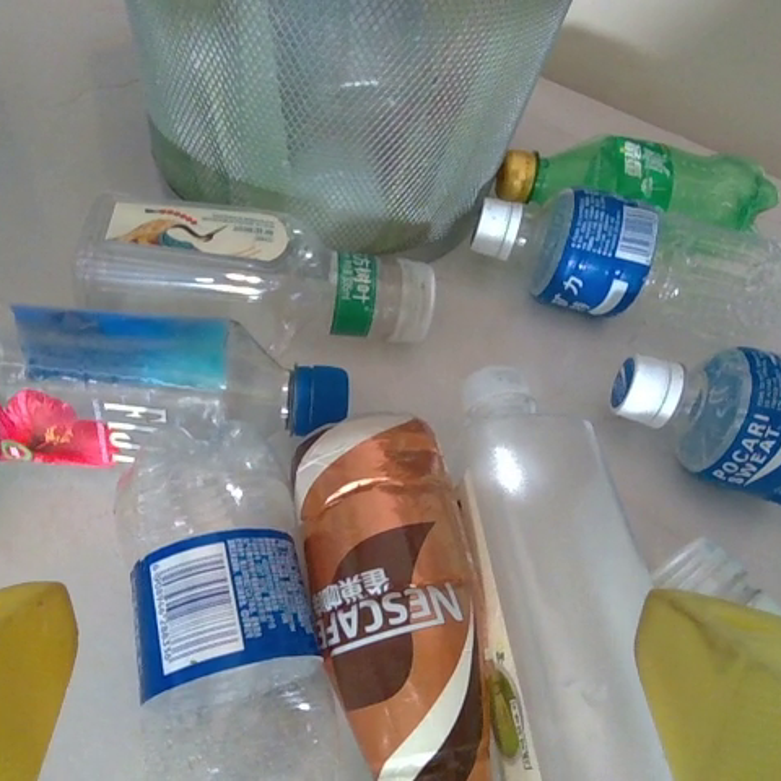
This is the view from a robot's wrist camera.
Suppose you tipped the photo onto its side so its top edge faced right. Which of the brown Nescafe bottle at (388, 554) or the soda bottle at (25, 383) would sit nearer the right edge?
the soda bottle

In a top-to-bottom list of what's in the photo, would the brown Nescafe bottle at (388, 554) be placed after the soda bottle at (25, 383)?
yes

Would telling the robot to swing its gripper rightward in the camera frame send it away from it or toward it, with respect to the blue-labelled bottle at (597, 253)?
toward it

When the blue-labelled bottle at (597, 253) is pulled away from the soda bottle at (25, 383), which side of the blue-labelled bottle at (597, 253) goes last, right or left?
left

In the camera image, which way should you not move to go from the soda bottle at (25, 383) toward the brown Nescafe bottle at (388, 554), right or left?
left

